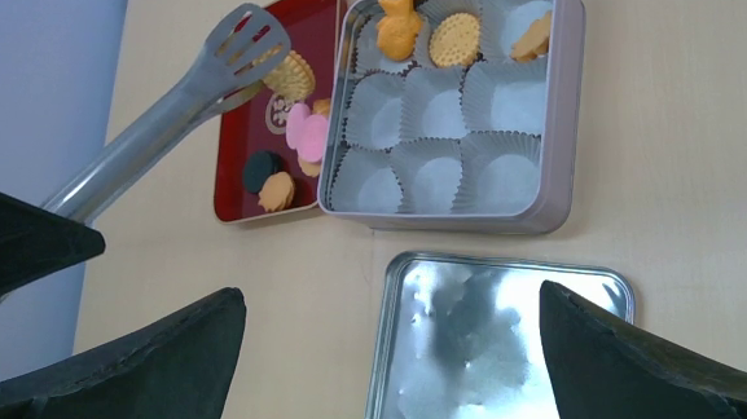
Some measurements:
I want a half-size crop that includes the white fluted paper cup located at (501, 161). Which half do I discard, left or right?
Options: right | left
left
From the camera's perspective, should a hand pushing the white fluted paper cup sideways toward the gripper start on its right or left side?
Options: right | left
right
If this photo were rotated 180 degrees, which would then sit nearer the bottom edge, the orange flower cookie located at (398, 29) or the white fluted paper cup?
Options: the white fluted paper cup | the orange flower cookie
the orange flower cookie
